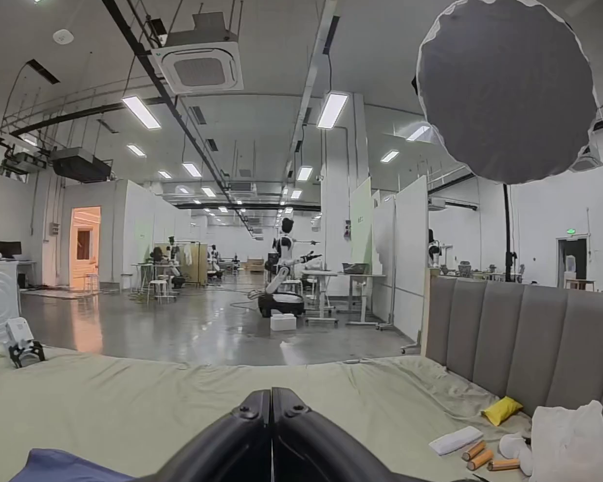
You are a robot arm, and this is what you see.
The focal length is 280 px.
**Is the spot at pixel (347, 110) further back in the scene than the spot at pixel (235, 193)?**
No

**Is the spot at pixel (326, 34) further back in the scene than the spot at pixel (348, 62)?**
No

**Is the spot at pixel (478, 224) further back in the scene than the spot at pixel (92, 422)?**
Yes

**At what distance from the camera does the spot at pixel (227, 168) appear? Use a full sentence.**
The distance from the camera to the spot at pixel (227, 168) is 7.85 m.

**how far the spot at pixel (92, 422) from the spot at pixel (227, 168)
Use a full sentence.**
As the crow flies, the spot at pixel (92, 422) to the spot at pixel (227, 168) is 8.04 m.

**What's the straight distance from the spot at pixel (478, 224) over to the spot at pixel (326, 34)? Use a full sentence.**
The Euclidean distance from the spot at pixel (478, 224) to the spot at pixel (326, 34) measures 6.66 m.

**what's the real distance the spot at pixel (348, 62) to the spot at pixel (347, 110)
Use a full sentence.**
The spot at pixel (347, 110) lies at a distance from the spot at pixel (348, 62) of about 1.67 m.

